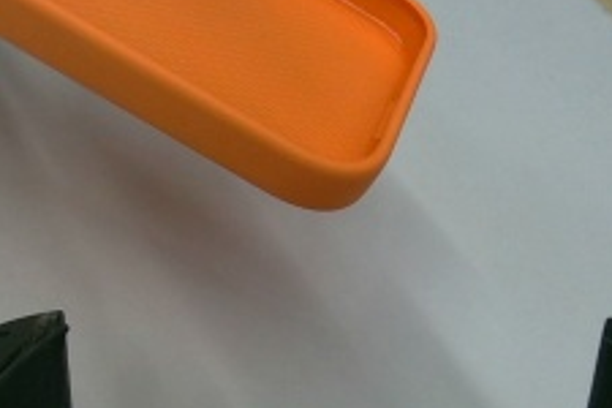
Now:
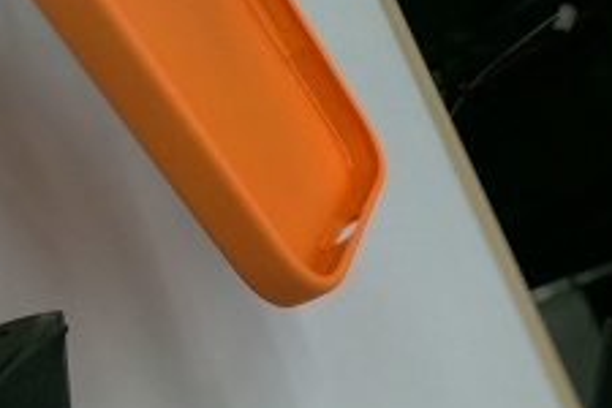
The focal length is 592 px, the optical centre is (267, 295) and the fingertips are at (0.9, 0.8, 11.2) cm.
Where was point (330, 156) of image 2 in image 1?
[377, 45]
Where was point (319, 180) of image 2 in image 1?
[368, 74]
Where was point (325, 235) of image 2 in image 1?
[380, 124]
